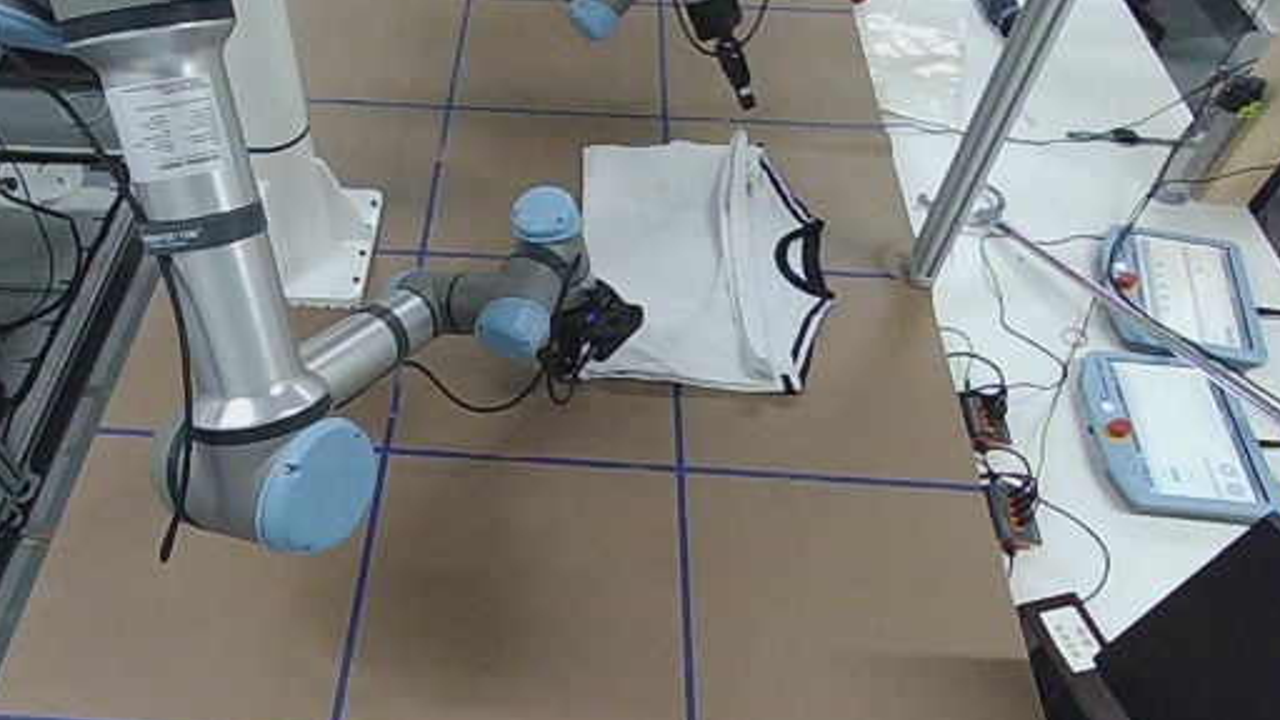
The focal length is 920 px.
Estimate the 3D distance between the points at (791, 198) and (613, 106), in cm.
39.5
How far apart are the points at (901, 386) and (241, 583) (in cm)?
95.3
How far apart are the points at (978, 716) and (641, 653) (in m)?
0.38
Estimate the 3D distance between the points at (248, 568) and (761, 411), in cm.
72.7
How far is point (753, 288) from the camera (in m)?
1.43
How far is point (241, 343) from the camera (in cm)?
69.8
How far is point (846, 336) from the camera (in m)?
1.39
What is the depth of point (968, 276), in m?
1.61
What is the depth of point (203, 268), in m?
0.67
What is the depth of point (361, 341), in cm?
99.6
